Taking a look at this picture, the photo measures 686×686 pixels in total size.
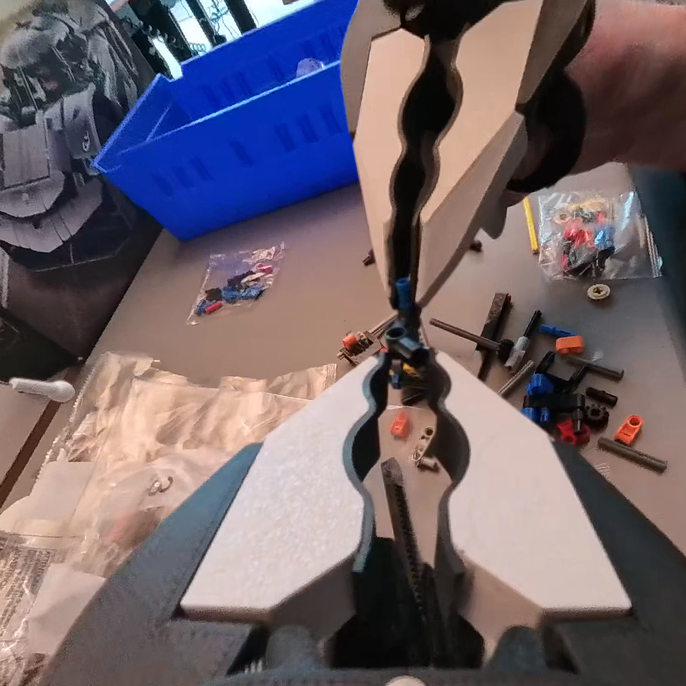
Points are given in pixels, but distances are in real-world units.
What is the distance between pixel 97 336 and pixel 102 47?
32.7 centimetres

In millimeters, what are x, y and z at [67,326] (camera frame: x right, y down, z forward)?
(-258, -9, 477)

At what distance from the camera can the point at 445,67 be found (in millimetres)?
175

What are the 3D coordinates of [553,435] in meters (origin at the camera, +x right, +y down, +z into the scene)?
(0.113, 0.050, 0.216)

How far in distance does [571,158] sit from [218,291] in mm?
348

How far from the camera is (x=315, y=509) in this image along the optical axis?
0.08 meters

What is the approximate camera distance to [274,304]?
0.40 m

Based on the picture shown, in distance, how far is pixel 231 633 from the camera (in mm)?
58

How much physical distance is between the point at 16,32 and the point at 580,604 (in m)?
0.63

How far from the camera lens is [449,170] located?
144 millimetres

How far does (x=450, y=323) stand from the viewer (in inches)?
11.84

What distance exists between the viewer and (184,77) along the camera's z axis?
62.1 centimetres

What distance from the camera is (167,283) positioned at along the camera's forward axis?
0.51 meters

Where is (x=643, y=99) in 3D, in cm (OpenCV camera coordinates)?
(14.6, -11.6, 20.9)

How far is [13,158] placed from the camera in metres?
0.47

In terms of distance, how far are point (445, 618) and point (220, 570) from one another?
15.5 cm
